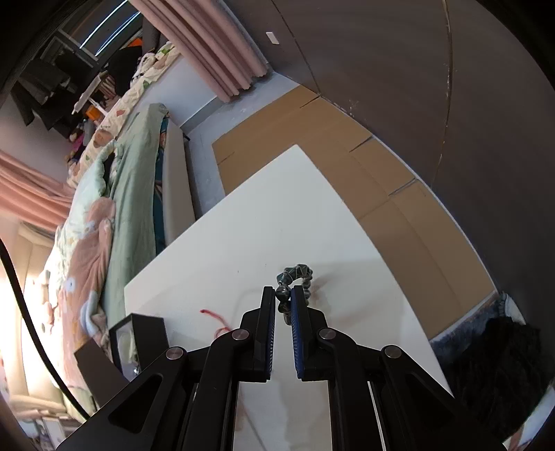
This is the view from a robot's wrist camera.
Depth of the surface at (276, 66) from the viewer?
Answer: around 111.4cm
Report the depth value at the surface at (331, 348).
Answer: around 7.0cm
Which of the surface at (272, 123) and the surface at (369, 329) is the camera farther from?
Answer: the surface at (272, 123)
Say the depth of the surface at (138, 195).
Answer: around 57.9cm
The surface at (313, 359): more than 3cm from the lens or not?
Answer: yep
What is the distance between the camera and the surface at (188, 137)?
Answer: around 136.6cm
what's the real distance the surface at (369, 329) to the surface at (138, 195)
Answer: around 72.0cm
